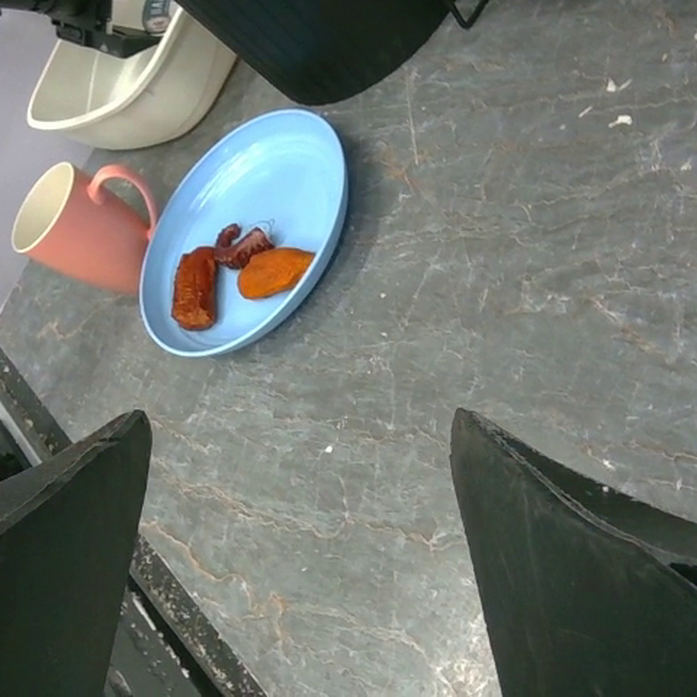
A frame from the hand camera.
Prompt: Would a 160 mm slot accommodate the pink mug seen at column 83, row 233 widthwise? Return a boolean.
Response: True

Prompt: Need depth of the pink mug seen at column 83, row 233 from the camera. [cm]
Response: Approx. 48.3 cm

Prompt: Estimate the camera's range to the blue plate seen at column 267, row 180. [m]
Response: Approx. 0.484 m

